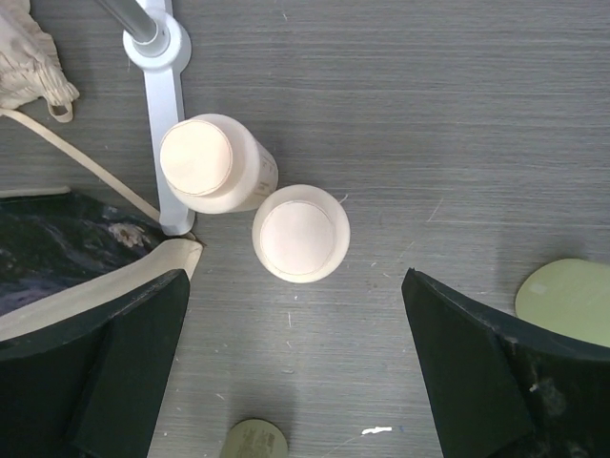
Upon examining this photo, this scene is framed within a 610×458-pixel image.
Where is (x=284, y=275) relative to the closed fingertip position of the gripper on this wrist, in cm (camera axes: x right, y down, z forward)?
(-0.7, 0.9, 8.7)

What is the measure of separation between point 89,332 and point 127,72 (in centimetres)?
37.1

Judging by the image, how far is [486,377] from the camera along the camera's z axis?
82mm

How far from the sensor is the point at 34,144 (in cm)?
39.0

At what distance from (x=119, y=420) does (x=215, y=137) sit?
6.61 inches

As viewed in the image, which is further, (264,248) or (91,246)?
(91,246)

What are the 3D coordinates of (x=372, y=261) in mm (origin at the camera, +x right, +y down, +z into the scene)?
(73, 29, 380)

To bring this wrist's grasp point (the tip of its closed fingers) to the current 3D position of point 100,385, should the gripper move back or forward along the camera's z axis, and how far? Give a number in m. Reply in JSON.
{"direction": "back", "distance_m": 0.061}

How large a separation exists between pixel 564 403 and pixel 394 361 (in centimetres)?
35.1

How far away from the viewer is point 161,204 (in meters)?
0.370

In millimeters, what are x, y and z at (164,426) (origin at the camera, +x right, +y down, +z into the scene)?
(-148, 211, 406)

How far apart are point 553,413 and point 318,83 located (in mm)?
357

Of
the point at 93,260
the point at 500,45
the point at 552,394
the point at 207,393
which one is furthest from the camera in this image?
the point at 207,393

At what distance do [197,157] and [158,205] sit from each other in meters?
0.183

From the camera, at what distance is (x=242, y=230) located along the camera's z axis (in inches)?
15.16

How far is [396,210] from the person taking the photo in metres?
0.375

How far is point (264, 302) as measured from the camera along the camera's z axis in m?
0.390

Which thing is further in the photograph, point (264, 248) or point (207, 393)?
point (207, 393)

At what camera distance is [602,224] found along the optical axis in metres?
0.365

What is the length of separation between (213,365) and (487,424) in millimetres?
357

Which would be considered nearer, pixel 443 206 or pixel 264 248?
pixel 264 248

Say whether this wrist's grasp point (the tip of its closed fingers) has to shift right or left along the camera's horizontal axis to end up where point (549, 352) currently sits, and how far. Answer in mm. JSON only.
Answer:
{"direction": "right", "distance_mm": 47}

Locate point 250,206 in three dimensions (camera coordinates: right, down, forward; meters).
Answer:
(-0.041, -0.022, 0.312)

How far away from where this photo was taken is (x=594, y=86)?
0.355 metres

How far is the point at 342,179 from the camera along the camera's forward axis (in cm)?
37.5

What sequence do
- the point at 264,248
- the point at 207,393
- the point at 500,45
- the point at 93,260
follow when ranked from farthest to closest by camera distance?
the point at 207,393 > the point at 500,45 > the point at 93,260 > the point at 264,248

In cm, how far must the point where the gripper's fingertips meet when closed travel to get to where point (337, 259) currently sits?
10.7
